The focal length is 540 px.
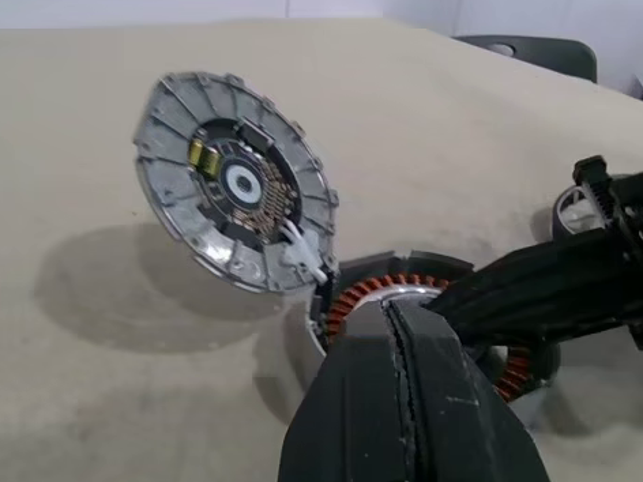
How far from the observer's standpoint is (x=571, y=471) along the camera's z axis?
0.17m

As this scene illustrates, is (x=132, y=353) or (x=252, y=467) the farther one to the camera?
(x=132, y=353)

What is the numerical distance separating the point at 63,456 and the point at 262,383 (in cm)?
6.7

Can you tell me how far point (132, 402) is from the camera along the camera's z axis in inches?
6.97

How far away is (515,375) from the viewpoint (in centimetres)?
17.6

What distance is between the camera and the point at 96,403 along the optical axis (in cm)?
17.5

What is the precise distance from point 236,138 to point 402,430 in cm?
17.3

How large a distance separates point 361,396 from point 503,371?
130mm

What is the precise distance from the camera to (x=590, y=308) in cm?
16.3

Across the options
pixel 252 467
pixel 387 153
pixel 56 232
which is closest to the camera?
pixel 252 467

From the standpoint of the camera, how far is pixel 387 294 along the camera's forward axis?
8.38 inches

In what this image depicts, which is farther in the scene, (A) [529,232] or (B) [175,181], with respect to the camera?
(A) [529,232]

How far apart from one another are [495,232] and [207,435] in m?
0.20

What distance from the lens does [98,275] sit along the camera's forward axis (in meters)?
0.23

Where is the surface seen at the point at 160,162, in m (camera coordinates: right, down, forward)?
(-0.053, -0.025, 0.178)

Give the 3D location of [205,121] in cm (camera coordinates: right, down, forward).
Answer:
(-4.3, -4.4, 20.2)

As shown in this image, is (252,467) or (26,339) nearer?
(252,467)

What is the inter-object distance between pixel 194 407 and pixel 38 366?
5.8 cm

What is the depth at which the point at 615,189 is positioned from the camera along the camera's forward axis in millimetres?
163

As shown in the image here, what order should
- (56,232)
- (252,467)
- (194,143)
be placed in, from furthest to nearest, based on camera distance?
1. (56,232)
2. (194,143)
3. (252,467)

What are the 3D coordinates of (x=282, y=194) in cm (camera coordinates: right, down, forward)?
(-1.6, -1.9, 22.0)

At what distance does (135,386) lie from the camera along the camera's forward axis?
7.23 inches

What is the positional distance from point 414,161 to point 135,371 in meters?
0.24
